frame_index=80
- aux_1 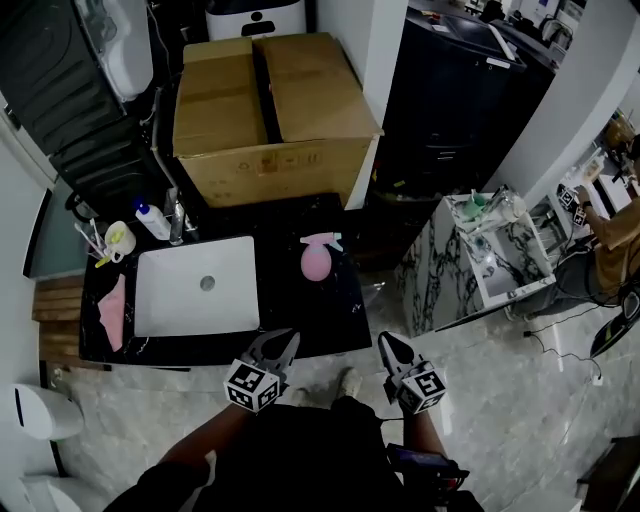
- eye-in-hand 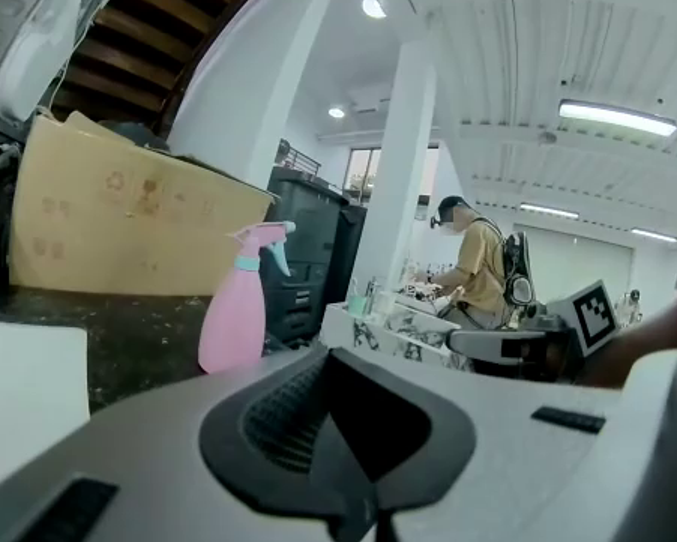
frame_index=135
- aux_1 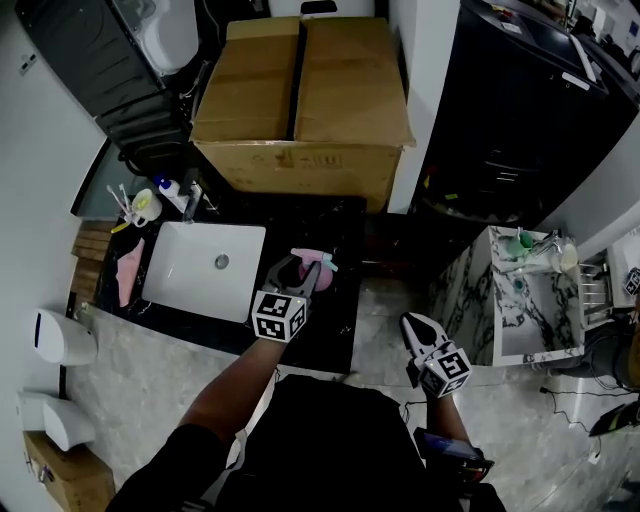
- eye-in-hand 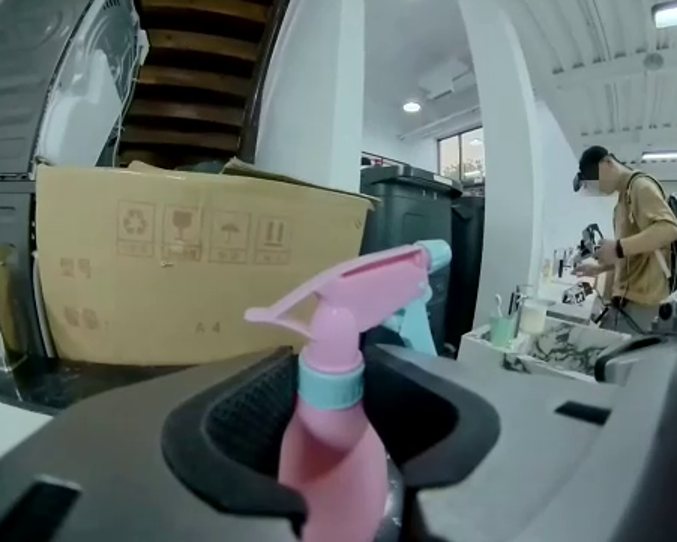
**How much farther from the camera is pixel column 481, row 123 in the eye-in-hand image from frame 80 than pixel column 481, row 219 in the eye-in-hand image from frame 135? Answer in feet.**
3.8

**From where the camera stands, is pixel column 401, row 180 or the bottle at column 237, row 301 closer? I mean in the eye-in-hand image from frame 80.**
bottle at column 237, row 301

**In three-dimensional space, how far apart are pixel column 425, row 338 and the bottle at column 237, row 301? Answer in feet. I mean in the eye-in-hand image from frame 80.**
3.3

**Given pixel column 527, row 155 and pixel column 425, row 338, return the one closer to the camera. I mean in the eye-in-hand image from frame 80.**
pixel column 425, row 338

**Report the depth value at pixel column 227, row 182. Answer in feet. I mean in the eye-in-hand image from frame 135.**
0.8

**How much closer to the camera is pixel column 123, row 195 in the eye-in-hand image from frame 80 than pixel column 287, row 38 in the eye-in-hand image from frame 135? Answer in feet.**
2.8

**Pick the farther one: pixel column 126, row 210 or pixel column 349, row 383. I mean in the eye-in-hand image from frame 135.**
pixel column 126, row 210

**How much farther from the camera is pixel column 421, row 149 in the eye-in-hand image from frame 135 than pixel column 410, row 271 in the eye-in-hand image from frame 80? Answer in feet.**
11.7

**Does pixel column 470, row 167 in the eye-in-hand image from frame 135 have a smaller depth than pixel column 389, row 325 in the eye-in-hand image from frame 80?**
No

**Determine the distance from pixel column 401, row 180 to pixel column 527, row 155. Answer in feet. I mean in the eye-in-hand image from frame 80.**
9.9

